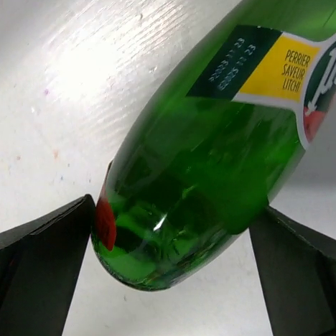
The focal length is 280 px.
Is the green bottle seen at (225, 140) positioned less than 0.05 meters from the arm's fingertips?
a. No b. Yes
a.

